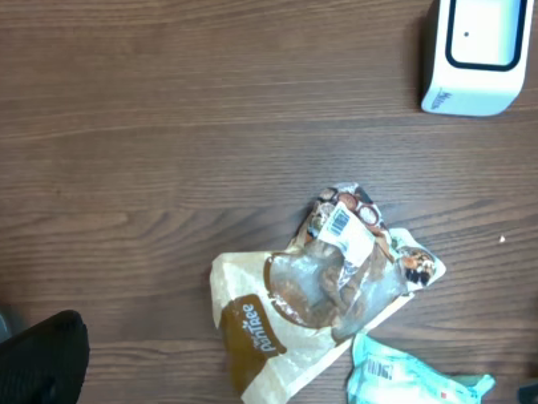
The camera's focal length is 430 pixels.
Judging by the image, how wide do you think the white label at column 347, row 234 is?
approximately 31 mm
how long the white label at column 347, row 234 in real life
approximately 49 mm
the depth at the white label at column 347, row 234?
approximately 386 mm
